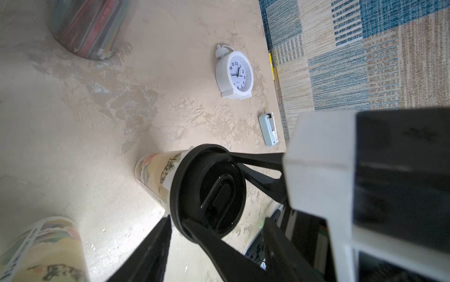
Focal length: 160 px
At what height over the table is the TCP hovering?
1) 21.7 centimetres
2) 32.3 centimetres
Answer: 1)
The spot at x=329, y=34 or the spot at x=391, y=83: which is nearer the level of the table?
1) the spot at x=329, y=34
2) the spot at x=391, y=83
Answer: 1)
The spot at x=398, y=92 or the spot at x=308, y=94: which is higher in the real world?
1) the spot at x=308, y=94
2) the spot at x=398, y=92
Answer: 2)
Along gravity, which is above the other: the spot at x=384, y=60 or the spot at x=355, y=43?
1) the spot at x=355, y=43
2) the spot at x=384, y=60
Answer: 2)
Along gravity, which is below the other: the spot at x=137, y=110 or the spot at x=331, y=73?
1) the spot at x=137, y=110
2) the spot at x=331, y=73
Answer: 1)
